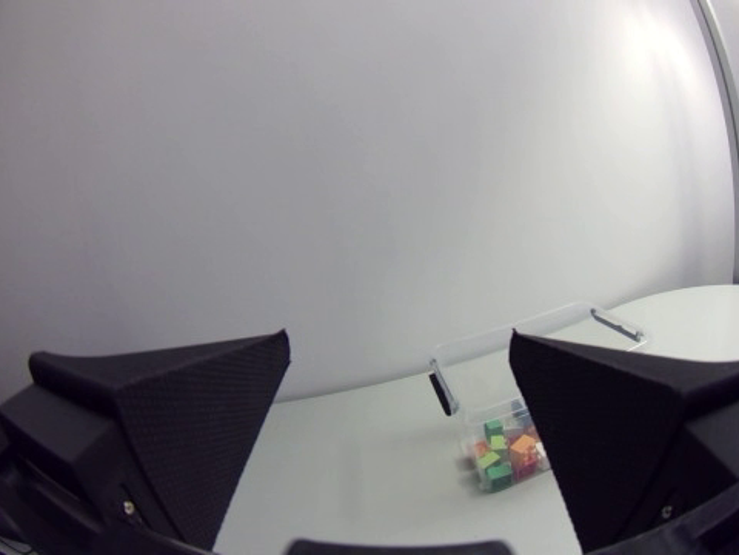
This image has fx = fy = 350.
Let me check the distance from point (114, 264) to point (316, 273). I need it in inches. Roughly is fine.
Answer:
20
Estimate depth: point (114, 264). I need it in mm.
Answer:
691
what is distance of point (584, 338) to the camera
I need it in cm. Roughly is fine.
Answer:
50
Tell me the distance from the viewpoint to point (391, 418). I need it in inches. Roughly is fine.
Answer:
25
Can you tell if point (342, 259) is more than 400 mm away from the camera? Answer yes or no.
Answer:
yes
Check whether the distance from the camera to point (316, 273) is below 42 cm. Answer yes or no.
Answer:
no
